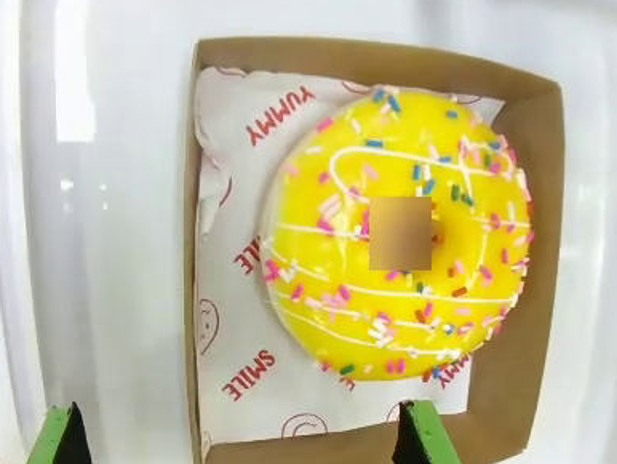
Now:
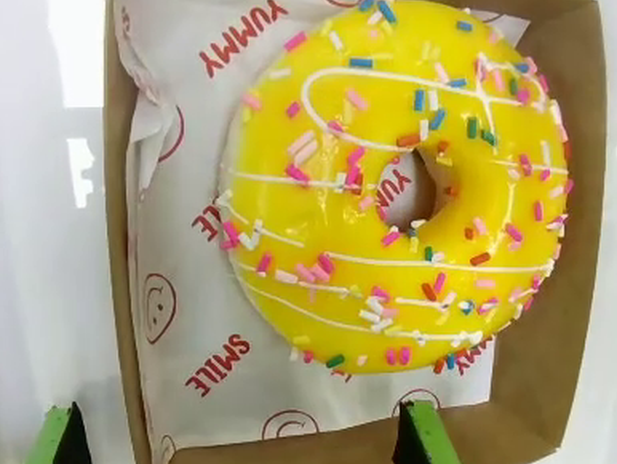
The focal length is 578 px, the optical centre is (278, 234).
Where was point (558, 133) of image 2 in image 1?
[523, 195]
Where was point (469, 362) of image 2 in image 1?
[449, 378]
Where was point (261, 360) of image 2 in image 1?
[283, 371]
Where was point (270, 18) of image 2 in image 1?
[301, 100]
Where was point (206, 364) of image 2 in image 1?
[240, 373]
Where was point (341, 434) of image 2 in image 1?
[345, 434]
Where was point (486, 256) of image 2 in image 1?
[464, 290]
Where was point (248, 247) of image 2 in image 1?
[286, 279]
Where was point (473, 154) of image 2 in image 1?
[455, 212]
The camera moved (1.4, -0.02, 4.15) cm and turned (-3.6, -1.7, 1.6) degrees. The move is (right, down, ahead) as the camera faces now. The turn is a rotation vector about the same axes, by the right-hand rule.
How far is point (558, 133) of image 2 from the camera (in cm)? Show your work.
Match in image 1: (523, 195)
Lens distortion: too large to triangulate
Estimated depth ≈ 13.6 cm
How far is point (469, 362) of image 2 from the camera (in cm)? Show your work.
Match in image 1: (449, 378)
Lens distortion: too large to triangulate
Estimated depth ≈ 18.3 cm
